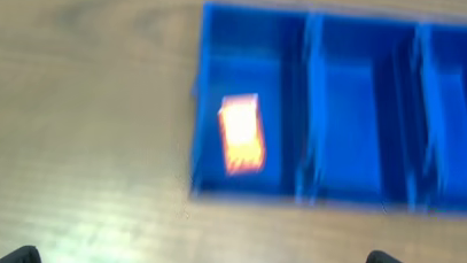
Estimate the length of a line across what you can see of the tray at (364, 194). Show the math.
Actual size ≈ 17.2 cm
Edges: (374, 209), (386, 16)
Size in the image = √((386 - 374)² + (209 - 16)²) = 193 px
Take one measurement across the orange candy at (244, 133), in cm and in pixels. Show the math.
Actual size ≈ 3.7 cm
Edges: (222, 136), (262, 131)
Size in the image = √((262 - 222)² + (136 - 131)²) = 40 px
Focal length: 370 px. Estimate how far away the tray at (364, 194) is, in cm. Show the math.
Depth = focal length · actual size / size in the image = 370 · 17.2 / 193 = 33.0 cm
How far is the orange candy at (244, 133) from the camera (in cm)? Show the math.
Depth = focal length · actual size / size in the image = 370 · 3.7 / 40 = 34.2 cm
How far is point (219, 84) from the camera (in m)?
0.386
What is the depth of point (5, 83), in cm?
37.1
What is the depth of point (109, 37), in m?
0.394
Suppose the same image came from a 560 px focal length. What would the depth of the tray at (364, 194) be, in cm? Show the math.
Depth = focal length · actual size / size in the image = 560 · 17.2 / 193 = 49.9 cm
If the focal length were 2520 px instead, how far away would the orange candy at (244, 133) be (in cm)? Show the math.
Depth = focal length · actual size / size in the image = 2520 · 3.7 / 40 = 233.1 cm
